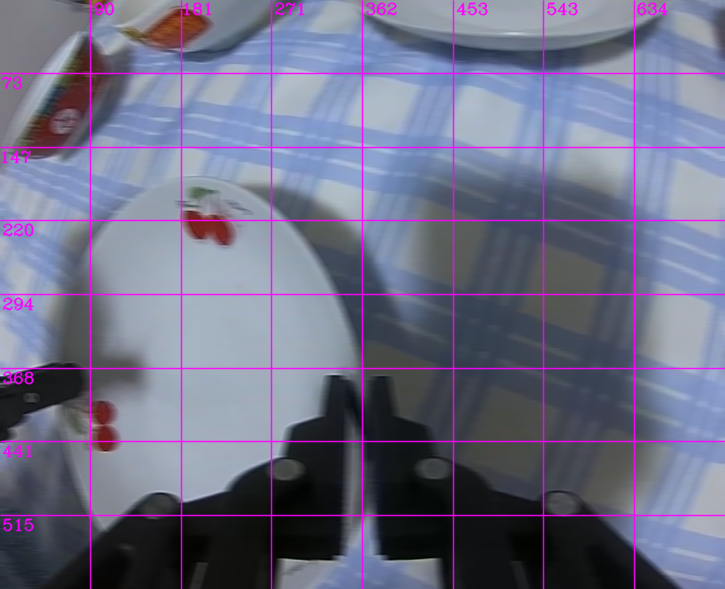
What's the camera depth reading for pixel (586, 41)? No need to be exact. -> 12 cm
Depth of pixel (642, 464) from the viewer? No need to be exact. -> 12 cm
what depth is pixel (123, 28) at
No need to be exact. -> 17 cm
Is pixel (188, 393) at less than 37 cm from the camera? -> yes
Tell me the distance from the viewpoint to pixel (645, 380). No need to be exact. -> 12 cm
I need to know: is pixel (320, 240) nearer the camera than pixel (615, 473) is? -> no
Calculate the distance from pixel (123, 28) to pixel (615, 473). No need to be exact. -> 33 cm
